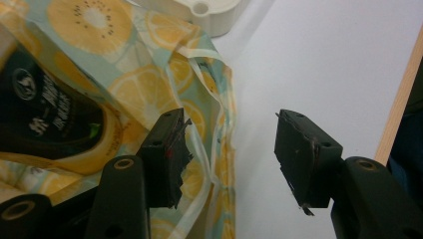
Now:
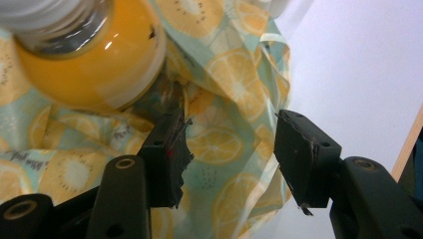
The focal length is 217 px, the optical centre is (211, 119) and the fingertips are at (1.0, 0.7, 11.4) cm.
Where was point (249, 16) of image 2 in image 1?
[163, 28]
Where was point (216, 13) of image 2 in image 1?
[126, 26]
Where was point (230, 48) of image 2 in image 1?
[141, 65]
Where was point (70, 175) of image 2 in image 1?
out of view
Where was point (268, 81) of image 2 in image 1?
[202, 102]
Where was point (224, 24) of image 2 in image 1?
[133, 38]
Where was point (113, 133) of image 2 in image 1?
[28, 168]
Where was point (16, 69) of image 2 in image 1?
out of view
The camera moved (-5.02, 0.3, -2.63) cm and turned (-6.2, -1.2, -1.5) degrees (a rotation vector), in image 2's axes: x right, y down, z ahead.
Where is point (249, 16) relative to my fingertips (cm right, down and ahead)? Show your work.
Match in image 1: (163, 28)
Lens distortion: small
With the camera's turn undone = (163, 28) rotated by (6.2, 1.2, 1.5) degrees = (168, -2)
Shift in x = 168 - 249 = -81 px
Pixels from centre = 168 - 211 = -43 px
Depth = (focal length · move right - pixels from centre · move ahead) / shift = (217 · (-5.02) - (-43) · (-2.63)) / (-81) = (-1089.34 - 113.09) / (-81) = -1202.43 / (-81) = 14.8 cm
Right of the camera = (x - centre x) · depth / focal length = (249 - 211) · 14.8 / 217 = 2.6 cm
Down from the camera = (y - centre y) · depth / focal length = (16 - 119) · 14.8 / 217 = -7.0 cm
From the fingertips = (right, down, depth) - fingertips = (2.6, -7.0, 14.8) - (1.0, 0.7, 11.4) = (1.6, -7.7, 3.4) cm
Is that point where the fingertips would close? no
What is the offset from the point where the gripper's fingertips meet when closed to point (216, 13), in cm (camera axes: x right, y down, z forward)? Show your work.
Match in image 1: (126, 26)
Lens distortion: small
With the camera's turn undone = (126, 26) rotated by (6.2, 1.2, 1.5) degrees = (130, -5)
Shift in x = 130 - 216 = -86 px
Pixels from centre = 130 - 211 = -81 px
Depth = (focal length · move right - pixels from centre · move ahead) / shift = (217 · (-5.02) - (-81) · (-2.63)) / (-86) = (-1089.34 - 213.03) / (-86) = -1302.37 / (-86) = 15.1 cm
Right of the camera = (x - centre x) · depth / focal length = (216 - 211) · 15.1 / 217 = 0.3 cm
Down from the camera = (y - centre y) · depth / focal length = (13 - 119) · 15.1 / 217 = -7.4 cm
From the fingertips = (right, down, depth) - fingertips = (0.3, -7.4, 15.1) - (1.0, 0.7, 11.4) = (-0.7, -8.1, 3.7) cm
Is that point where the fingertips would close? no
